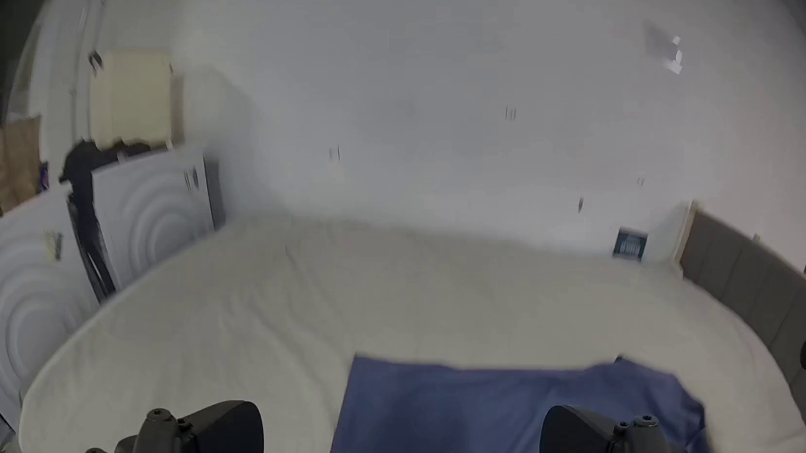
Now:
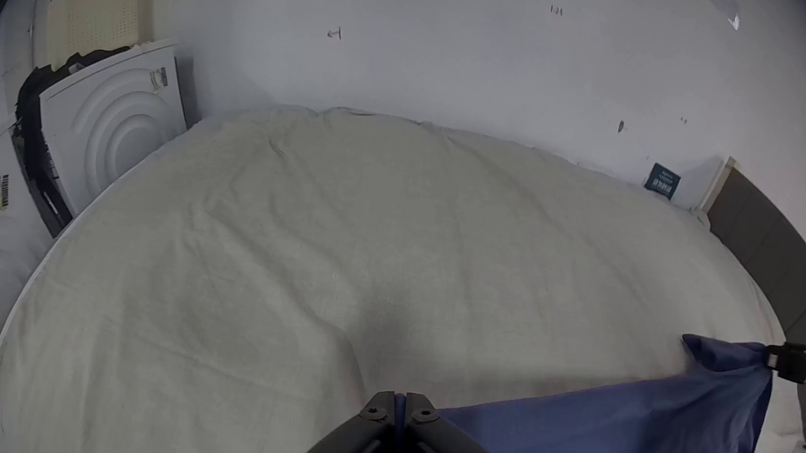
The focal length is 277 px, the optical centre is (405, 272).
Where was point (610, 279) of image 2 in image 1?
[547, 345]
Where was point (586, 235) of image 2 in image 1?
[531, 312]
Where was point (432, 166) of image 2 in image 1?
[408, 271]
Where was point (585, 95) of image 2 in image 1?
[544, 185]
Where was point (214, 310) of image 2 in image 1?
[252, 371]
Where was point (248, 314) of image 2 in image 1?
[275, 374]
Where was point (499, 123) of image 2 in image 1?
[473, 221]
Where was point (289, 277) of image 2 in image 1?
[302, 353]
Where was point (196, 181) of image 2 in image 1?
[230, 278]
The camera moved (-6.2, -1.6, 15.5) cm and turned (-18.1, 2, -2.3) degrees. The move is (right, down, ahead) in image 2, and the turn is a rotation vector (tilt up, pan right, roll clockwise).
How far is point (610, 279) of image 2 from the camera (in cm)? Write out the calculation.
In image 1: (547, 345)
Lens distortion: too large to triangulate
Depth by eye ≈ 34.9 cm
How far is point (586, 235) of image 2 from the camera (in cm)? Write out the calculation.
In image 1: (531, 312)
Lens distortion: too large to triangulate
Depth by eye ≈ 42.2 cm
